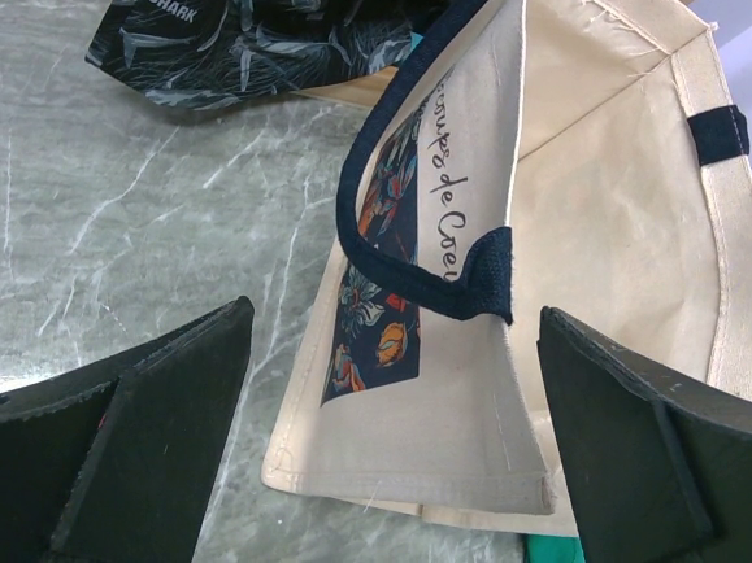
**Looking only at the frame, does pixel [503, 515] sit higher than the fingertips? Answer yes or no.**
No.

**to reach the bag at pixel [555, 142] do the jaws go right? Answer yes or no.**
Yes.

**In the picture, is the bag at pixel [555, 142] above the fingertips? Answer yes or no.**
Yes.

